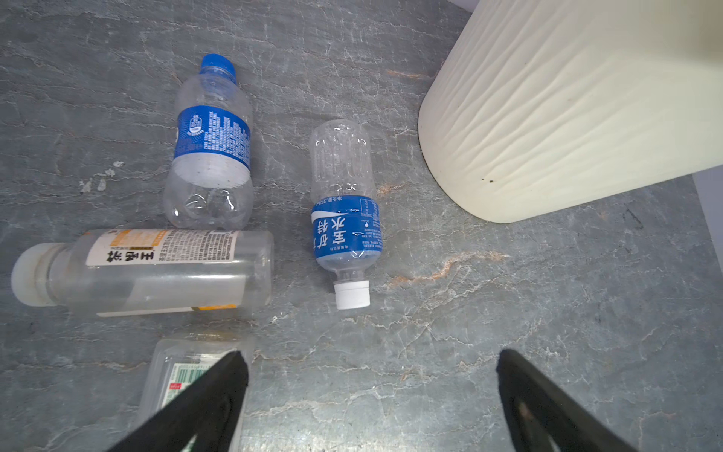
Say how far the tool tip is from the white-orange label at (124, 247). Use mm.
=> 180 millimetres
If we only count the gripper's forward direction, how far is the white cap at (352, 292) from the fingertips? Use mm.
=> 107 millimetres
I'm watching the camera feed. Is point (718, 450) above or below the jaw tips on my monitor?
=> below
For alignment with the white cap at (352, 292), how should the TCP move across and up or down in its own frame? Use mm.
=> 10 millimetres to the left, 59 millimetres down
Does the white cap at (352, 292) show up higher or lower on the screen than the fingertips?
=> higher
